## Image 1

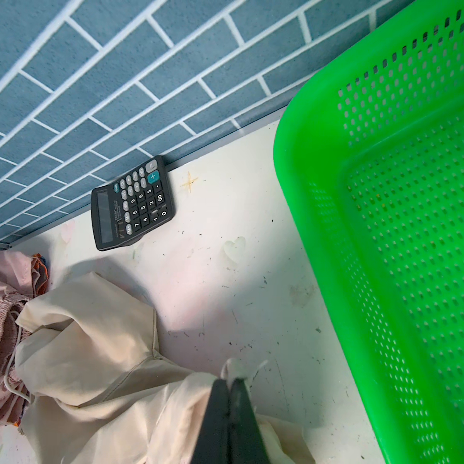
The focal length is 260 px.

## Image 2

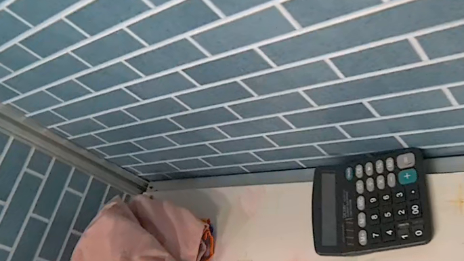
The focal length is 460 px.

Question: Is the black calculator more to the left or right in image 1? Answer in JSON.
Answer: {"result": "left"}

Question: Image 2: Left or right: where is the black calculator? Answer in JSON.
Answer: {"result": "right"}

